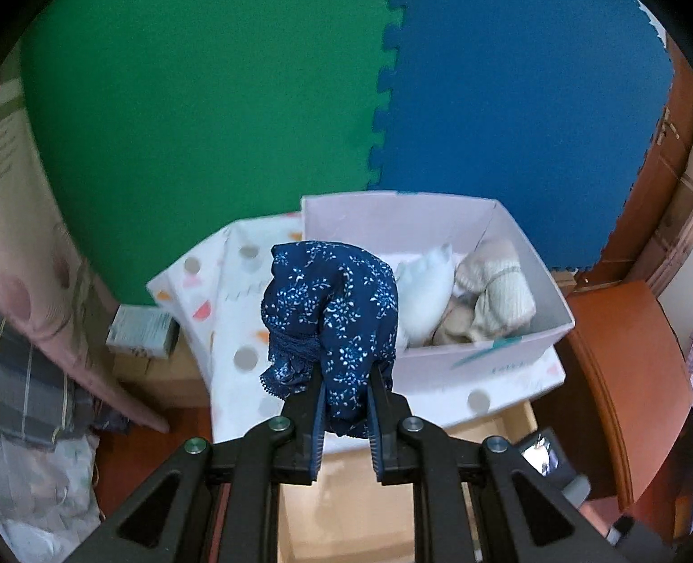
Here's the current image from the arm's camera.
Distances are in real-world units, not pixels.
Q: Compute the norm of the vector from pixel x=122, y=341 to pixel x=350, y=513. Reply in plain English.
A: Around 615 mm, point to point.
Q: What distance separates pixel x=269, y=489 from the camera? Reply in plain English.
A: Somewhere near 49 mm.
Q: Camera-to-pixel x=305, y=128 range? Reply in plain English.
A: Looks like 402 mm.
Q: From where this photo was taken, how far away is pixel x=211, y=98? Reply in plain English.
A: That's 325 mm.
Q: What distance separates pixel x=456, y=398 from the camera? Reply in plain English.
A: Pixel x=456, y=398 sits about 292 mm away.
